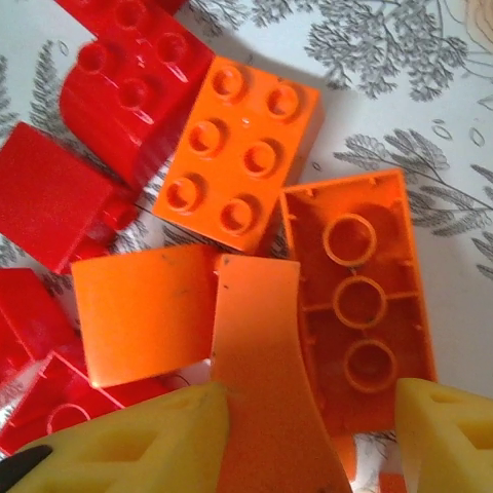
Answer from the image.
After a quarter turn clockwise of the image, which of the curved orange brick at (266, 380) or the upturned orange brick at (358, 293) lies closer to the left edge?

The curved orange brick

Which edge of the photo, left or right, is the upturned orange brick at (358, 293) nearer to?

Right

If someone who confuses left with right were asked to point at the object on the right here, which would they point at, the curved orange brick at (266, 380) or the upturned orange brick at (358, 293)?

The curved orange brick

